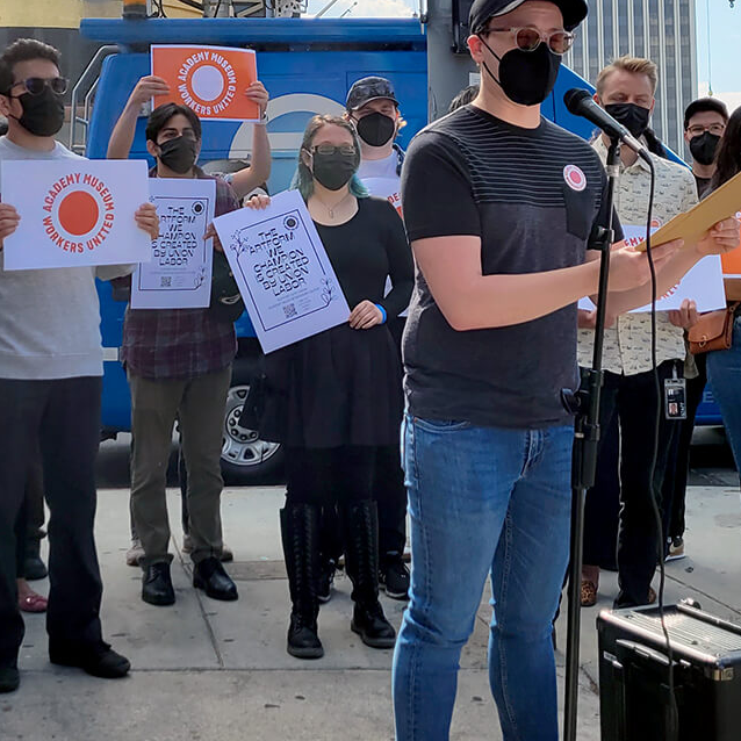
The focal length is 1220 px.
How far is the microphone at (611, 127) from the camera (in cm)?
250.0
